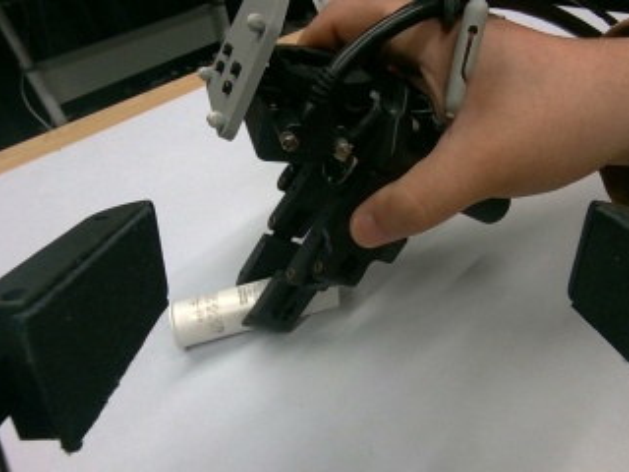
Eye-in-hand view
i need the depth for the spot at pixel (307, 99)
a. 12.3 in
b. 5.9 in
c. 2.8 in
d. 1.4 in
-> b.
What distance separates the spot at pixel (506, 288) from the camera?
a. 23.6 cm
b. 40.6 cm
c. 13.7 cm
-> a.
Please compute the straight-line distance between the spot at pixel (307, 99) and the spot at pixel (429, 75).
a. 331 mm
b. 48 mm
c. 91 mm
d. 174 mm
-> b.
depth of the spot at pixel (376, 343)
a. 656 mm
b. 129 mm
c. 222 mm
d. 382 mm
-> c.
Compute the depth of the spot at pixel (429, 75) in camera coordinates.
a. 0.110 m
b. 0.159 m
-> b.
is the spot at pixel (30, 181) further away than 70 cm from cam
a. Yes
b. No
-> b.
